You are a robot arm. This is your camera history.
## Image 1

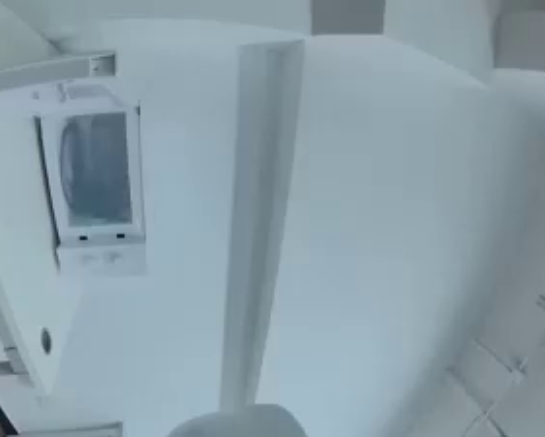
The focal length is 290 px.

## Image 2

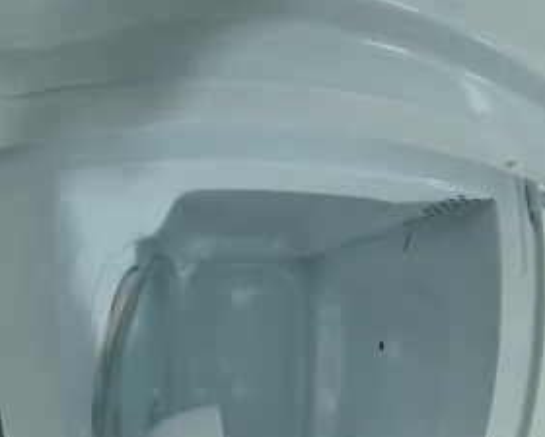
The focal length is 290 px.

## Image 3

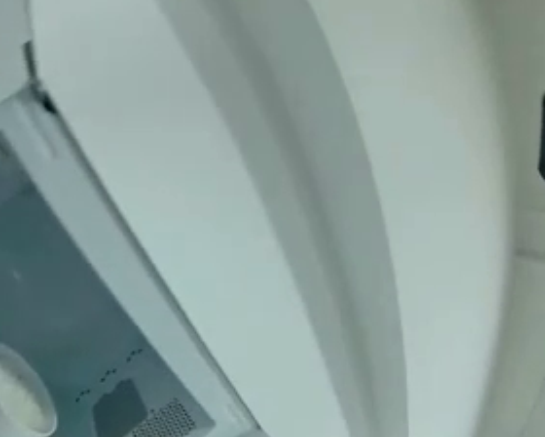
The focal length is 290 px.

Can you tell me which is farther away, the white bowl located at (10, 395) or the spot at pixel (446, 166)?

The spot at pixel (446, 166) is more distant.

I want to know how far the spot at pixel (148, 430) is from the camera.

That's 22.1cm.

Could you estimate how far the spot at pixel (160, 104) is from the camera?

Roughly 47.5cm from the viewpoint.

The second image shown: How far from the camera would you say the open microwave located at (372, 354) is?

Depth: 22.9cm.

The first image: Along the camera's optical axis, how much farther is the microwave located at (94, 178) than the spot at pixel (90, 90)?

Estimated 20.6cm.

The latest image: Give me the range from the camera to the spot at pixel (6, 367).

That's 16.7cm.

